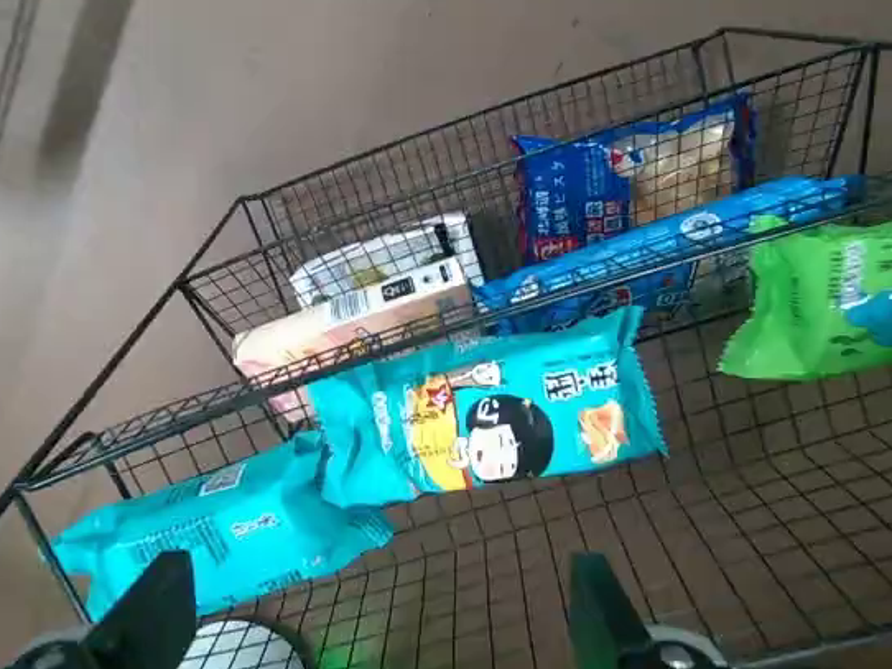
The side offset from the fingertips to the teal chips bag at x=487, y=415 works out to 31 millimeters to the right.
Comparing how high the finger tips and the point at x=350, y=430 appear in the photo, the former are lower.
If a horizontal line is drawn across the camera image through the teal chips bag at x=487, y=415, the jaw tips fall below it.
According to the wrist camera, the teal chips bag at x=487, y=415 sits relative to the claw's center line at 20 millimeters up.
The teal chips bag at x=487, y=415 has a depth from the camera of 215 millimeters.
